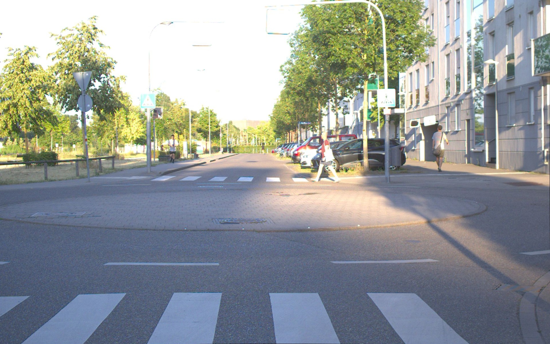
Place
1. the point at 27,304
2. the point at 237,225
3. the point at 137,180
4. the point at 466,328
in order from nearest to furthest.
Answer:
the point at 466,328 < the point at 27,304 < the point at 237,225 < the point at 137,180

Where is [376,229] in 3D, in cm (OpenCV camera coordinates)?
(185, 107, 1755)

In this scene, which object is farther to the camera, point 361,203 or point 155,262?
point 361,203

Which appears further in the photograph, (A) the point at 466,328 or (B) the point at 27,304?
(B) the point at 27,304

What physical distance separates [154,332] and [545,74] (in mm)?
28723

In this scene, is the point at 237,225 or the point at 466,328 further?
the point at 237,225

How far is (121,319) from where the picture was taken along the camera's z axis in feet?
29.0

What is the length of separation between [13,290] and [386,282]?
4204mm

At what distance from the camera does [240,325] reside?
28.2 feet

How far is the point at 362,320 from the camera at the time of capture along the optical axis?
29.0 feet

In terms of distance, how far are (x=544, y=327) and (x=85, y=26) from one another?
36.4 meters

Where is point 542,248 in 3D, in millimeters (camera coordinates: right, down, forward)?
(4046, 1197, 14714)

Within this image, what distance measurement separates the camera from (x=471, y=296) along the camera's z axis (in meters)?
10.3

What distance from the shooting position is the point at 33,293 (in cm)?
1066

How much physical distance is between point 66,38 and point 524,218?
27.8 meters

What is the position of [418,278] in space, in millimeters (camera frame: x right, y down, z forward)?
(1727, 1303, 11684)

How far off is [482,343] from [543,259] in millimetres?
5974

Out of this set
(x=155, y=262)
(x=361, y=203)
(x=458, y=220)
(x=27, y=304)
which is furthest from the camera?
(x=361, y=203)

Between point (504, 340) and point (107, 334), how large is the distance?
3.27m

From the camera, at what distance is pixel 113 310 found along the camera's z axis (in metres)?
9.32

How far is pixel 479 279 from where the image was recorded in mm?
11675

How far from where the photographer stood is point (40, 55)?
53.2 meters

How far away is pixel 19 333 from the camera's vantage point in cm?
828
